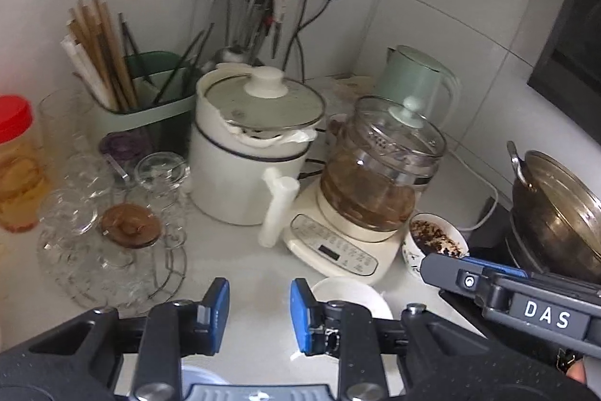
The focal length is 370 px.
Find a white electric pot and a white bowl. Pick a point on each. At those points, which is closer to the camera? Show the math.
White electric pot: at (230, 158), depth ≈ 45.2 cm
White bowl: at (448, 228), depth ≈ 57.1 cm
Depths: 45.2 < 57.1
Answer: white electric pot
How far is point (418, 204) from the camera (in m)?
0.700
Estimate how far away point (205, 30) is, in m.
0.539
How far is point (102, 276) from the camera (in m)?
0.335
